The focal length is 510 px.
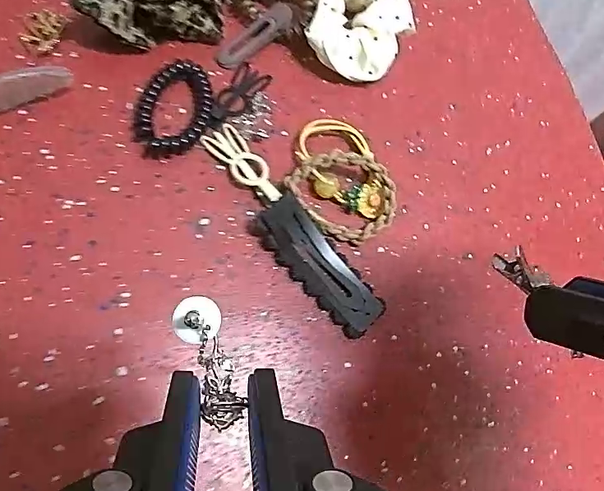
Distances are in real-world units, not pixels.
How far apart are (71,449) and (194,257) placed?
10.9cm

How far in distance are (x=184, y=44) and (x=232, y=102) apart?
5.4 cm

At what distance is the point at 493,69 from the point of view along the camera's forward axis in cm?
38.2

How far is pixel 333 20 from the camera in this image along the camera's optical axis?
0.299 m

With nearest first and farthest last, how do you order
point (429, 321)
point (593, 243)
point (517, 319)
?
point (429, 321) < point (517, 319) < point (593, 243)

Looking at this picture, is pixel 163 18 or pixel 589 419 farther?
pixel 589 419

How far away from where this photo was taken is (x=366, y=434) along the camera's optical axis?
24.2 cm

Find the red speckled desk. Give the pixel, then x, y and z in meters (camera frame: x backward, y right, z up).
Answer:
[20,285], at (-0.213, -0.131, -0.019)

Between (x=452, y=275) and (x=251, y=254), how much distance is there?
0.122 meters

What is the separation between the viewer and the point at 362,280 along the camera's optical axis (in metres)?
0.271

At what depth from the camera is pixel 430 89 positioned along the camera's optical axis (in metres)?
0.343

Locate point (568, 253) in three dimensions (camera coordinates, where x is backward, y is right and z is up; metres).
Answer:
(-0.337, 0.197, -0.005)

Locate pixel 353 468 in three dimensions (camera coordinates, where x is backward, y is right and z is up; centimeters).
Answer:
(-23.4, 2.8, -10.9)

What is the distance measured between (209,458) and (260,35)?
241 mm

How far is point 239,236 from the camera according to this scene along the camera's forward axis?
25.7 centimetres

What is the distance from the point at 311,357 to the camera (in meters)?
0.247

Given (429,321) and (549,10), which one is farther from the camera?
(549,10)

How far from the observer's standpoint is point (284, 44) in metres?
0.314
